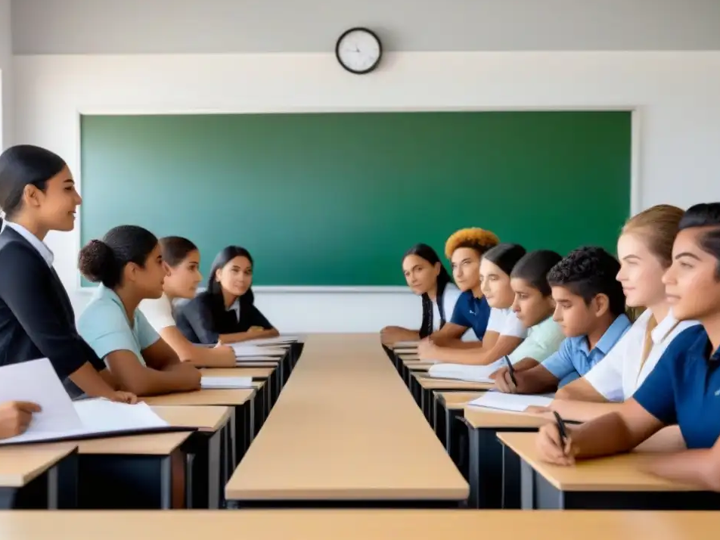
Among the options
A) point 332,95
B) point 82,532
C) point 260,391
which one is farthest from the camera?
point 332,95

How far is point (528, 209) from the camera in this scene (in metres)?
6.05

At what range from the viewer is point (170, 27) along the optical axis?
19.8 ft

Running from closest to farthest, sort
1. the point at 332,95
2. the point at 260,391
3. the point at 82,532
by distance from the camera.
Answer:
the point at 82,532 → the point at 260,391 → the point at 332,95

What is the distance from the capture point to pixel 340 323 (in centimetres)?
614

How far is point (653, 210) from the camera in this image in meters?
2.22

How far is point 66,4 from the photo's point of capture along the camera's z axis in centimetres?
604

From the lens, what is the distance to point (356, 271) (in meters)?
6.13

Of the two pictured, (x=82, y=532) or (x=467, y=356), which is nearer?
(x=82, y=532)

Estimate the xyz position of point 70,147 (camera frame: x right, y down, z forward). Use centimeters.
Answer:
(-220, -93, 602)

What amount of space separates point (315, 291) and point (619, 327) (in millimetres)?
3766

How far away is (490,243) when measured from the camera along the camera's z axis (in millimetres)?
4561

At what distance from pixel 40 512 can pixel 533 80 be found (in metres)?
5.41

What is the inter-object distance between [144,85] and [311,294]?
203 centimetres

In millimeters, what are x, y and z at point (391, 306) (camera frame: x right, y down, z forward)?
(243, 284, 6140)

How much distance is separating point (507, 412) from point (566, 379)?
0.62 metres

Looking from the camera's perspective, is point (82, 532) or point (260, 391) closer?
point (82, 532)

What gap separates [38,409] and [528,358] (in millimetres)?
1862

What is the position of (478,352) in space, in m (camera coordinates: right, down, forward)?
(0.55, 0.38, 3.70)

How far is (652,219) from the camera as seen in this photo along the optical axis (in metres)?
2.17

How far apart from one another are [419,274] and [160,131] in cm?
254

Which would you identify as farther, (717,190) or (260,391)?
(717,190)

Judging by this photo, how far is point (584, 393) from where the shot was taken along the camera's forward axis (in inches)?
93.2
